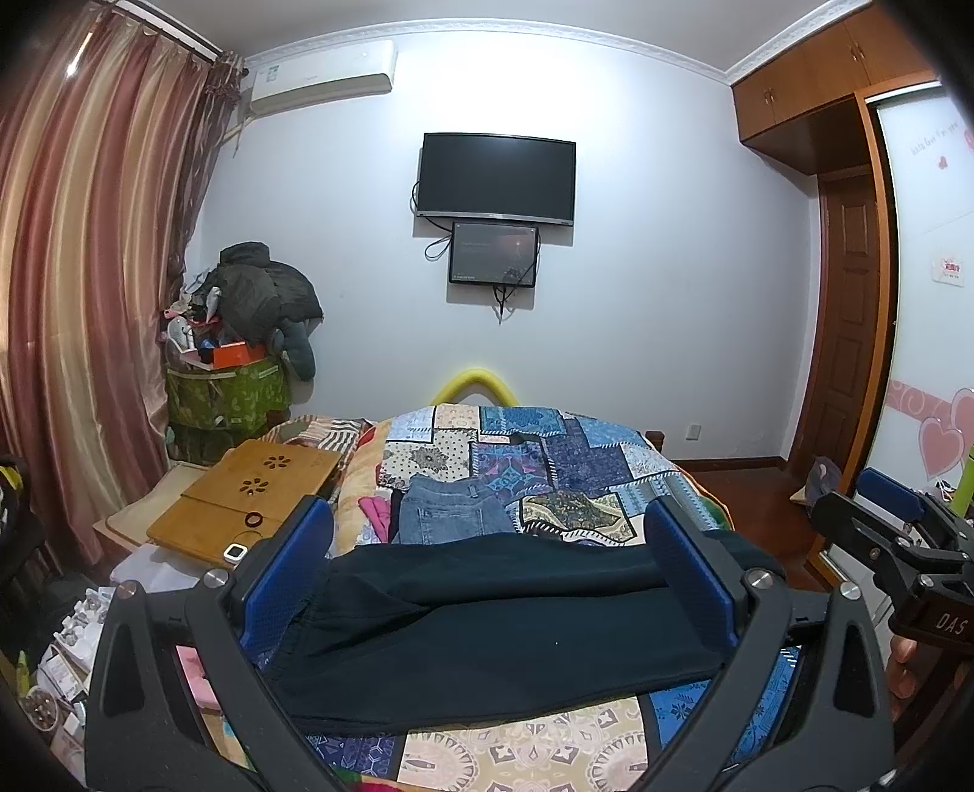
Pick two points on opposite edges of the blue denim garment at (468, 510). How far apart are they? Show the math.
True size ≈ 20.4 cm
Edges: (400, 509), (506, 512)
Size in the image = sqrt((506 - 400)^2 + (512 - 509)^2) = 106 px
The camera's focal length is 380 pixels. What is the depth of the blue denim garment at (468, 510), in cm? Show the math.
Depth = focal length * true size / size in the image = 380 * 20.4 / 106 = 73.1 cm
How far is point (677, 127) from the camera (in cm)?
149.0
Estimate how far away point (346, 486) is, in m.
0.830
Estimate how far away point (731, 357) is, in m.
1.870
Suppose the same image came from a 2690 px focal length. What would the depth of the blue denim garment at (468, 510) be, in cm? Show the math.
Depth = focal length * true size / size in the image = 2690 * 20.4 / 106 = 517.7 cm
